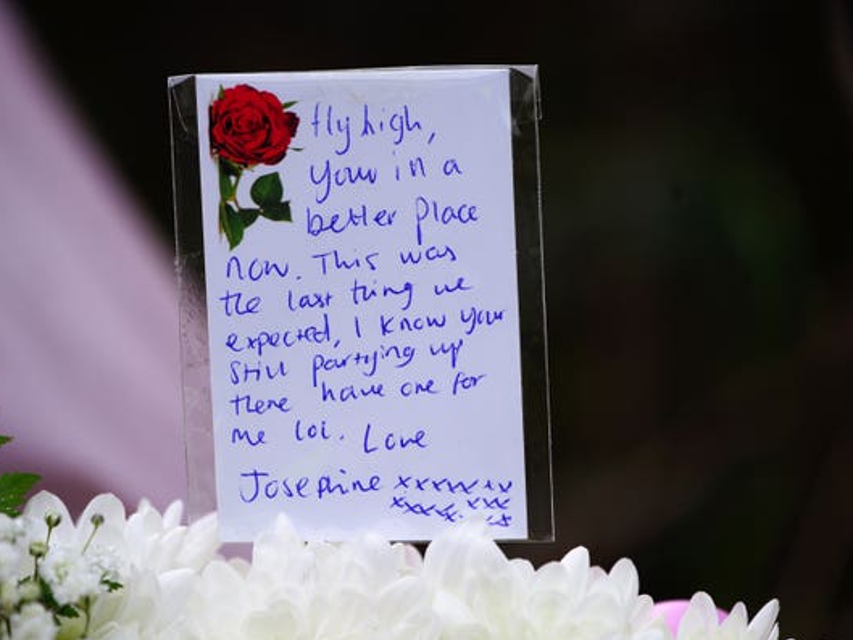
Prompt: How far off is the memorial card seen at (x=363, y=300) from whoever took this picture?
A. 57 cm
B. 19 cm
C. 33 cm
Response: C

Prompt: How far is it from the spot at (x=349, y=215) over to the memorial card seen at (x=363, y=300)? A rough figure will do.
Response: 2 cm

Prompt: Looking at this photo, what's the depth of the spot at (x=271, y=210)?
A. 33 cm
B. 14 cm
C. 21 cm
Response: A

